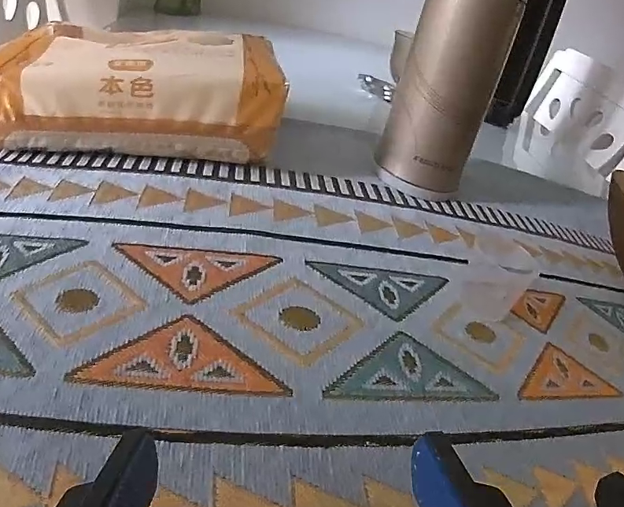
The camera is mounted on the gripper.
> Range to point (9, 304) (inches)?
approximately 7.0 inches
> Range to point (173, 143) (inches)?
approximately 11.7 inches
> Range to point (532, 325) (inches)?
approximately 10.4 inches
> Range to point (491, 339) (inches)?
approximately 9.5 inches
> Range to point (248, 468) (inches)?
approximately 5.9 inches
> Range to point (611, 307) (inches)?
approximately 12.4 inches
